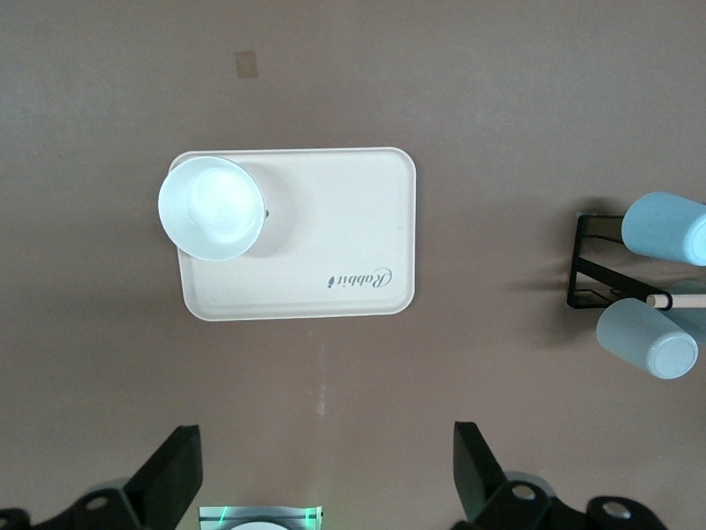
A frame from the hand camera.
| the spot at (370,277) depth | 57.9 cm |
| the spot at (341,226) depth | 55.9 cm |
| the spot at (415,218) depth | 56.3 cm |
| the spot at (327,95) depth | 51.8 cm |
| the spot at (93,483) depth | 63.8 cm |
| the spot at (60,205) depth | 53.2 cm |
